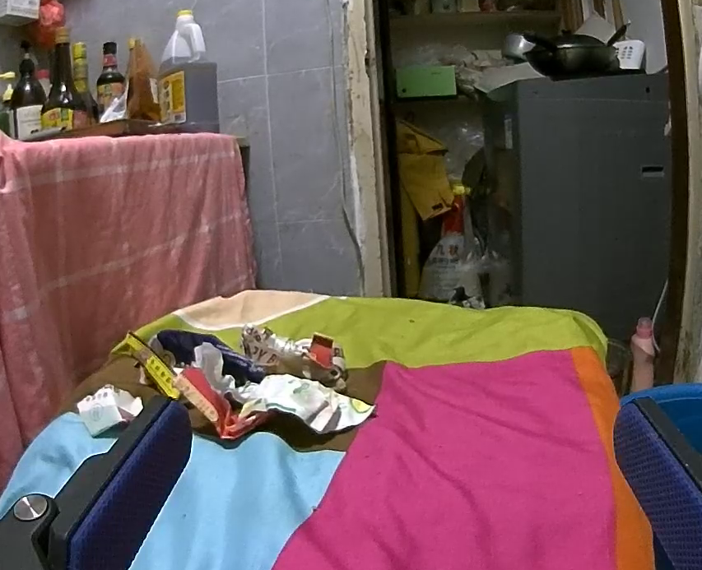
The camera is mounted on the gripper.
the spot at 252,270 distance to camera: 93 centimetres
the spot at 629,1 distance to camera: 137 centimetres
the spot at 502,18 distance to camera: 192 centimetres
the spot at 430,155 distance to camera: 185 centimetres
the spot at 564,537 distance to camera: 24 centimetres
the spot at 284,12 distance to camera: 88 centimetres
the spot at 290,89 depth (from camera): 93 centimetres
